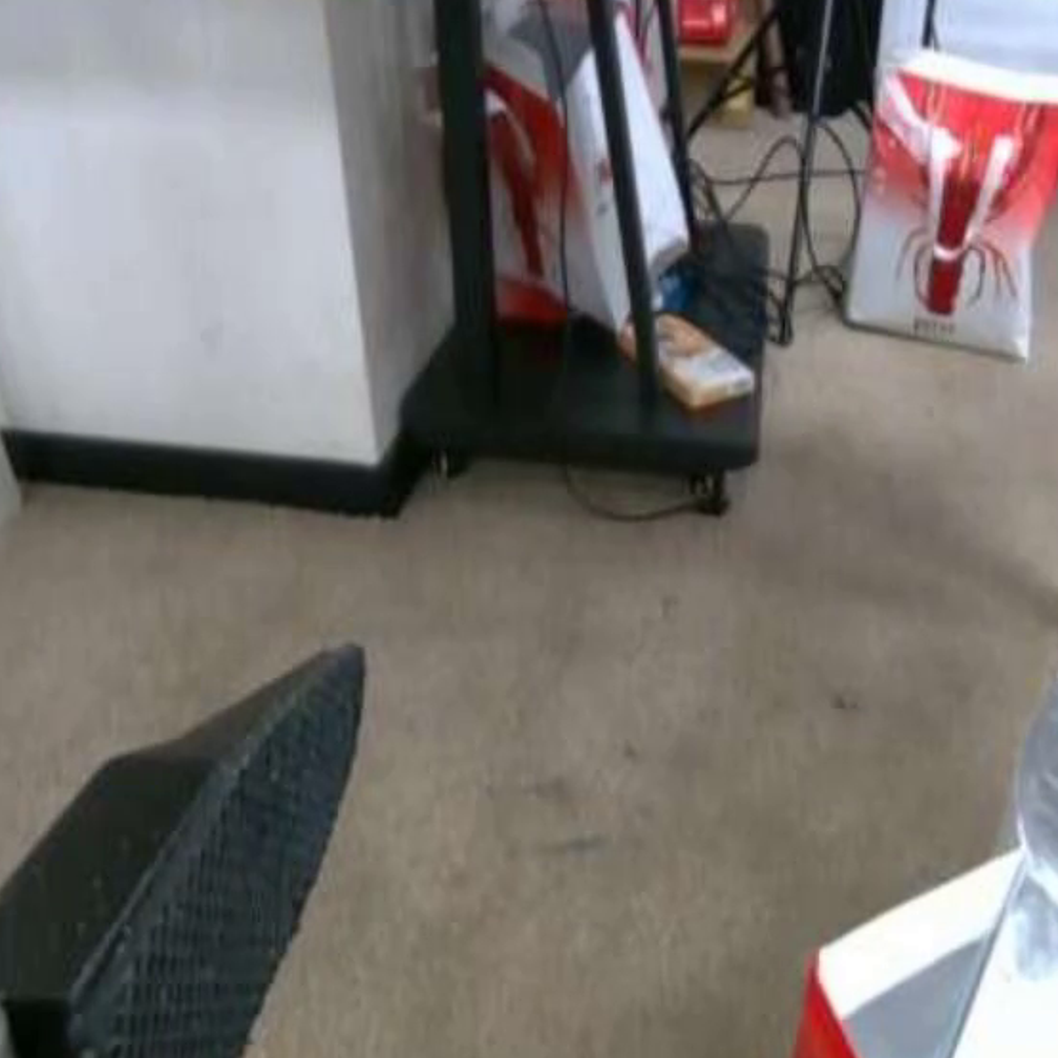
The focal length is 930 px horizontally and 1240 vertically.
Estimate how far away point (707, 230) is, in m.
1.55
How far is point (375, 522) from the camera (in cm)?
105.7
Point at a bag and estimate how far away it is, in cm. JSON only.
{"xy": [974, 138], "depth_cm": 134.7}
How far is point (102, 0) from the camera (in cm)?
85.7
